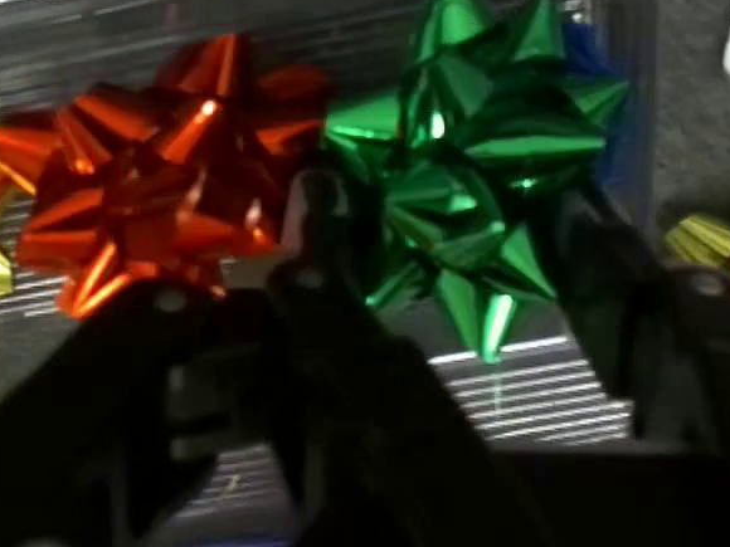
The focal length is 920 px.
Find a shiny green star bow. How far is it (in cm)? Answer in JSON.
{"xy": [463, 149], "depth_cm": 15.0}
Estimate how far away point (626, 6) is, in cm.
18.4
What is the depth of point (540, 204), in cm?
15.4
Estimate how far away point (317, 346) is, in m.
0.105
